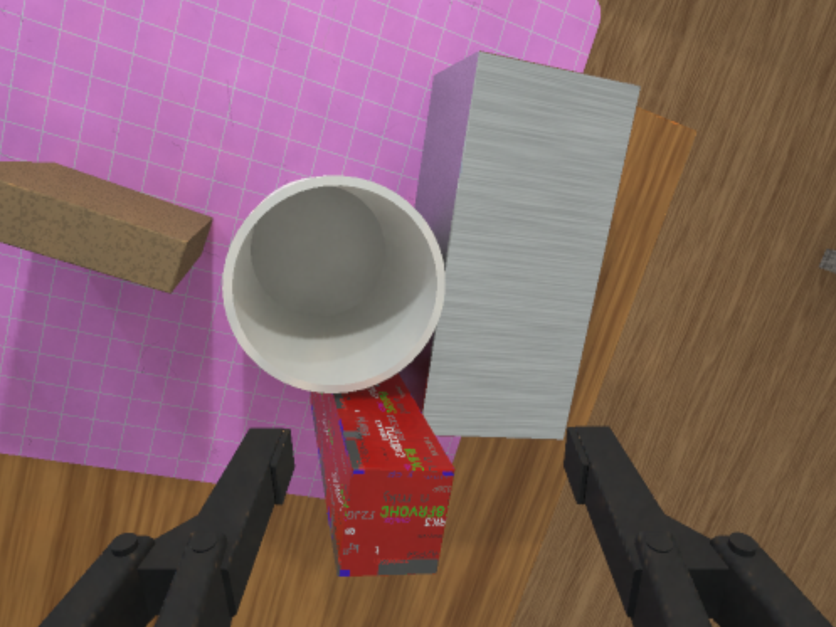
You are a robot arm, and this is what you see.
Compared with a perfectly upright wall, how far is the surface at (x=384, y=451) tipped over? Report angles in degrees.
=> about 0 deg
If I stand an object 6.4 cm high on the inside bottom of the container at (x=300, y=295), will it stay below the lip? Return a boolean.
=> true
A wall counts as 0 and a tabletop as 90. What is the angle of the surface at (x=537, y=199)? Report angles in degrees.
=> about 90 deg
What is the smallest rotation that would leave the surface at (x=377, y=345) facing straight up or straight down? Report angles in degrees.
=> about 88 deg
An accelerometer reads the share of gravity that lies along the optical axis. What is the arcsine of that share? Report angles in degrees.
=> about 70 deg
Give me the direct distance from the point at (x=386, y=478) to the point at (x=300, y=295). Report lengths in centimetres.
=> about 21.4 cm
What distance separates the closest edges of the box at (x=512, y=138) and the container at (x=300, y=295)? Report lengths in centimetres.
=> about 1.0 cm
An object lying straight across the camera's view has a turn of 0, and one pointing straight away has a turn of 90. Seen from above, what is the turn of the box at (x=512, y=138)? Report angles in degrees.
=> about 81 deg
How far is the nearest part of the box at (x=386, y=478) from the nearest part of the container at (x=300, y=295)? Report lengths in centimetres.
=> about 0.4 cm
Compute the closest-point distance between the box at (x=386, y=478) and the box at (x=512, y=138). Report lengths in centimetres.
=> about 1.5 cm
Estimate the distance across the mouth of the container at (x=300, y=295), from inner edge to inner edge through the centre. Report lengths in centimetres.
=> about 10.9 cm
